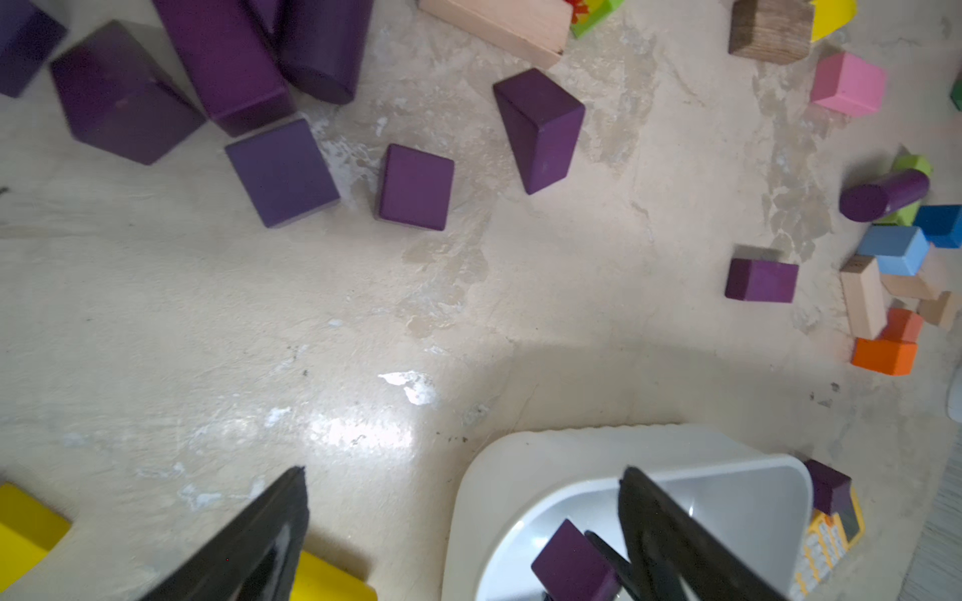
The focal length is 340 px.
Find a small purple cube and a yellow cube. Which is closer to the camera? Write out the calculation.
Small purple cube: at (278, 161), depth ≈ 12.6 cm
Yellow cube: at (322, 577), depth ≈ 16.8 cm
Comparison: 12.6 < 16.8
Closer: small purple cube
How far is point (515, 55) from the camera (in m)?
0.18
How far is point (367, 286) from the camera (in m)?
0.17
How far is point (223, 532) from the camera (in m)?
0.07
